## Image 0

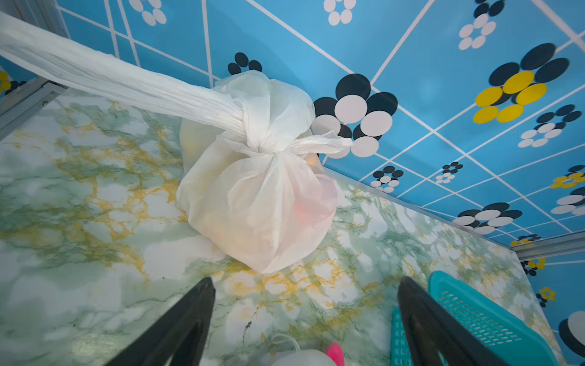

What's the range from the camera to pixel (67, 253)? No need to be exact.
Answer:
approx. 211 millimeters
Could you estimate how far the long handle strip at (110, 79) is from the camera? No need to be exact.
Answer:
approx. 139 millimeters
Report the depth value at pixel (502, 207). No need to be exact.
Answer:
approx. 522 millimeters
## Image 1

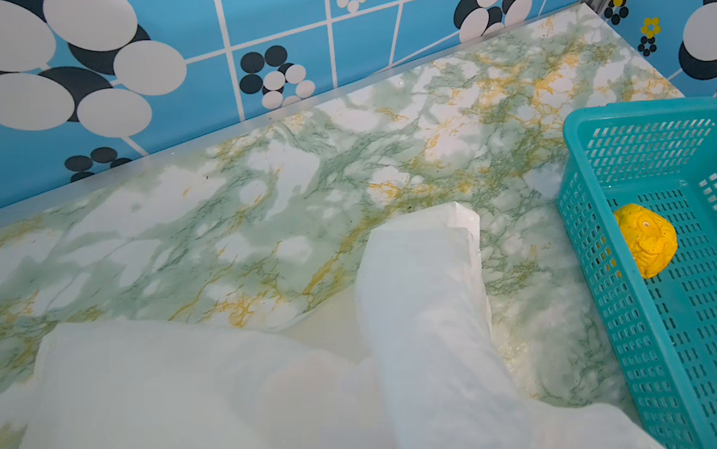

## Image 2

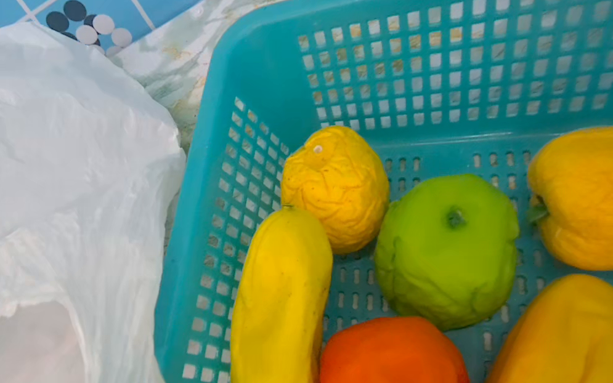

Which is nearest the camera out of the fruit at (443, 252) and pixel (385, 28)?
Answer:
the fruit at (443, 252)
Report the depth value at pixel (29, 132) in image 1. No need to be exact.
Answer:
approx. 384 millimeters
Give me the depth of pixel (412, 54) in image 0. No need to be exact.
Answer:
approx. 282 millimeters
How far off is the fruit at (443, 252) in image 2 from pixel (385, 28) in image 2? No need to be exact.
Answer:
approx. 123 millimeters
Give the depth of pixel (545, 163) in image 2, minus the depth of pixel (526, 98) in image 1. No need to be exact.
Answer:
-231 millimeters
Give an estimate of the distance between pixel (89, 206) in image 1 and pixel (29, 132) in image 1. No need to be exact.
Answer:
approx. 72 millimeters
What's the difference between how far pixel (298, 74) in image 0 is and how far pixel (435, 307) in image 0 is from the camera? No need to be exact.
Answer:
approx. 248 millimeters
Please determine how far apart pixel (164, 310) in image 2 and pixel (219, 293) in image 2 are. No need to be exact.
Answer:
approx. 36 millimeters
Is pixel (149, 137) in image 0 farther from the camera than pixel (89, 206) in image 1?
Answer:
no
